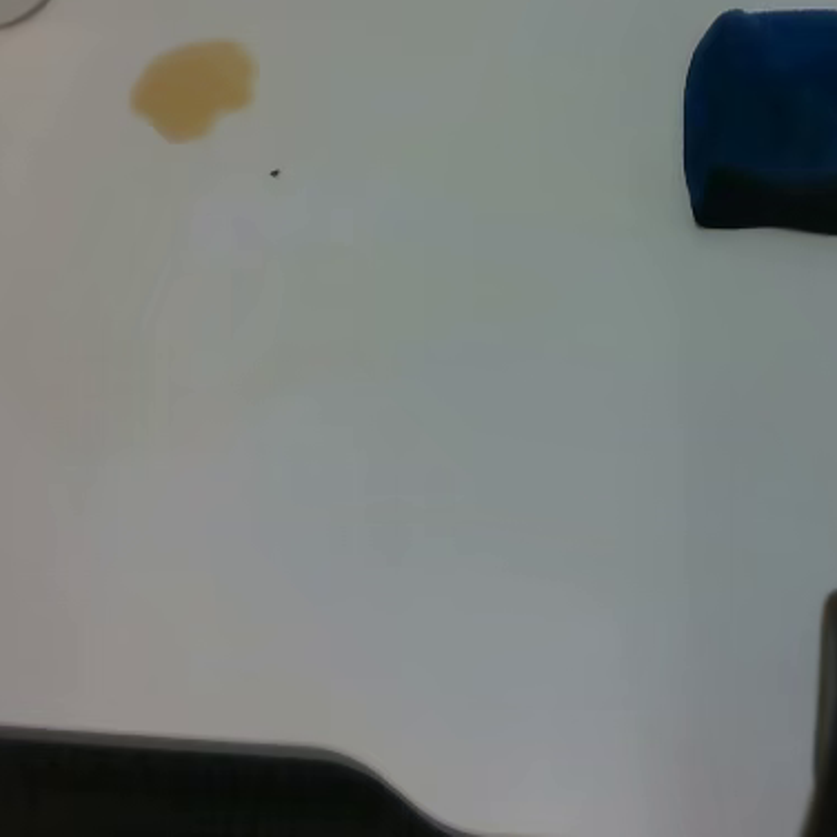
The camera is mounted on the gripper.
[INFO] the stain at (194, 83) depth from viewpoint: 62.5 centimetres.
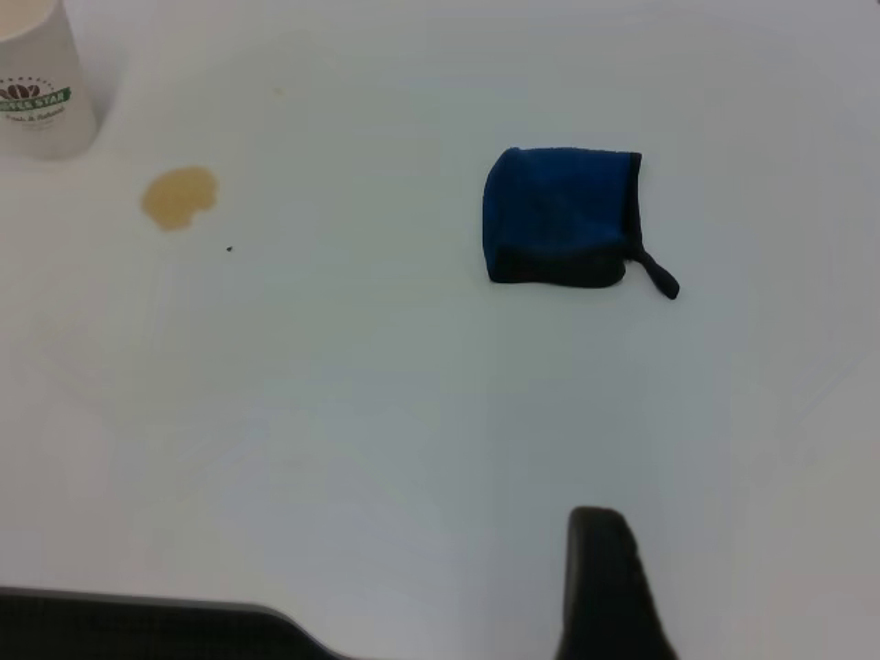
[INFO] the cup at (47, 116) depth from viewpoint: 60.1 centimetres.
